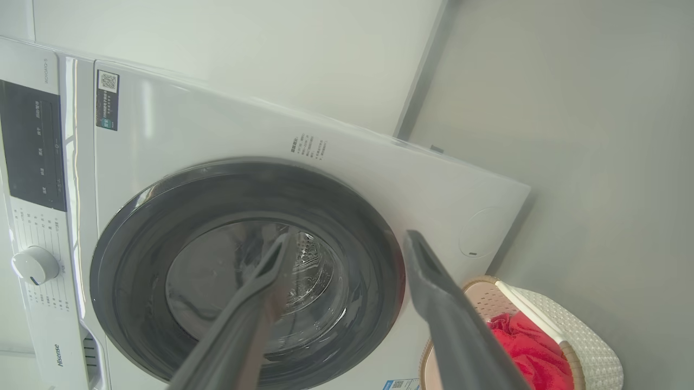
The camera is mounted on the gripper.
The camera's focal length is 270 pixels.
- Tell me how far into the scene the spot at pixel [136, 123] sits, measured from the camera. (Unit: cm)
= 30.2
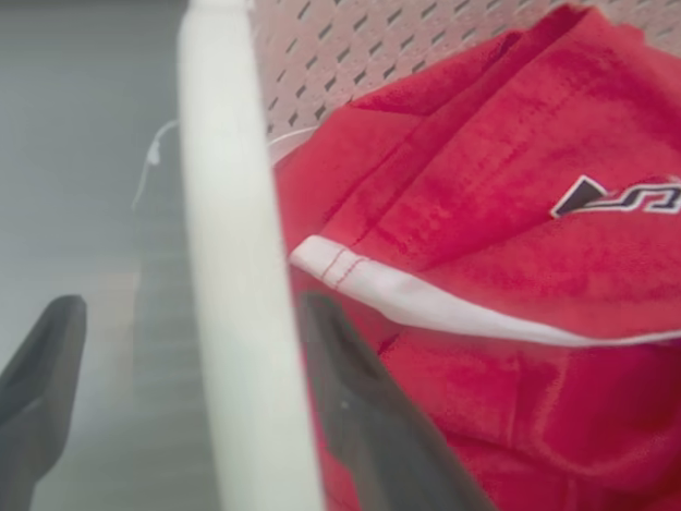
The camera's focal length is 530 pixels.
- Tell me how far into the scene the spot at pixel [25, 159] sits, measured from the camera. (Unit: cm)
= 21.0
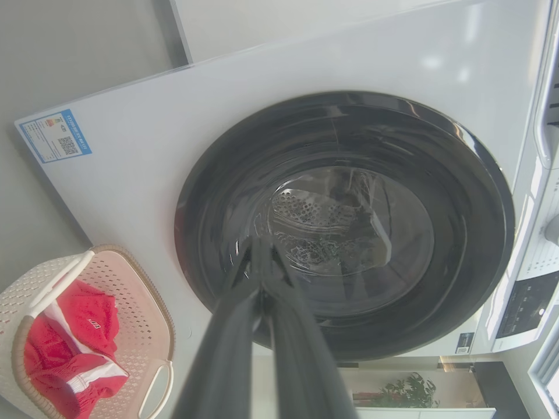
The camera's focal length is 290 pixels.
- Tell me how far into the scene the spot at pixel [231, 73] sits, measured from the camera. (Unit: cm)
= 34.9
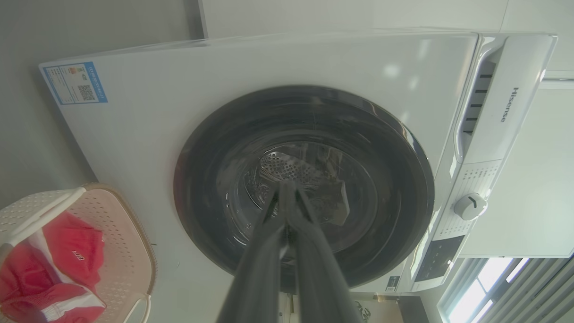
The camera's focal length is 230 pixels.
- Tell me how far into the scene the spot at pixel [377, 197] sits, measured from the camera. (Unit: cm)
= 42.7
